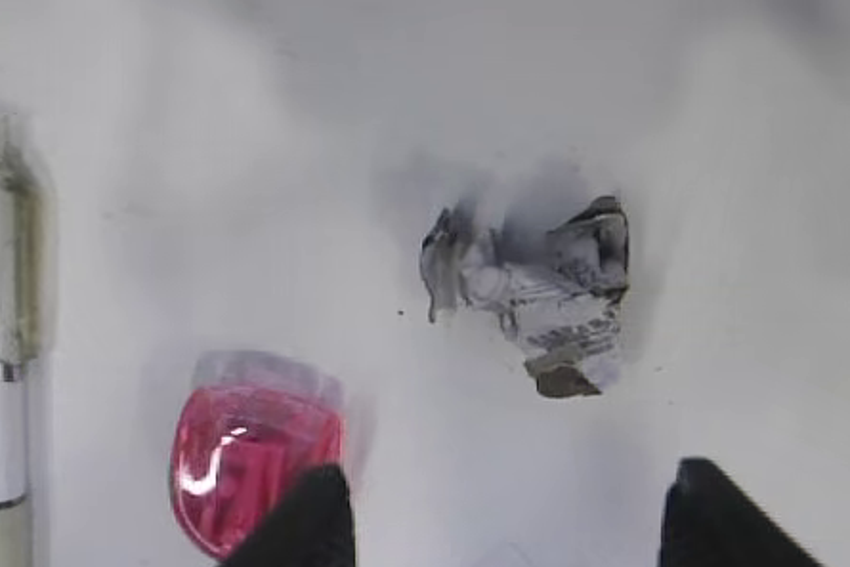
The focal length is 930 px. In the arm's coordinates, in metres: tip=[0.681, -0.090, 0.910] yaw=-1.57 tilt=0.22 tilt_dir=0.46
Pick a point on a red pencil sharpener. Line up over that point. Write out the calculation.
Red pencil sharpener: at (262, 422)
Going straight down, the gripper lands at: (531, 315)
Offset right in the picture ~ -0.063 m
Offset up in the picture ~ -0.029 m
Picture right, in the arm's axes = (cos(yaw), sin(yaw)) = (cos(-1.57), sin(-1.57)) = (0.001, -1.000)
Picture up, in the arm's axes = (-sin(yaw), cos(yaw)) = (1.000, 0.001)
Move = offset right * picture right + offset up * picture up = -0.063 * (0.001, -1.000) + (-0.029) * (1.000, 0.001) = (-0.029, 0.063) m
Target = tip + move = (0.681, -0.090) + (-0.029, 0.063) = (0.652, -0.027) m
Distance to move = sqrt((-0.029)**2 + 0.063**2) = 0.069 m
Already lined up (within 0.02 m)? 0.069 >= 0.02, so no
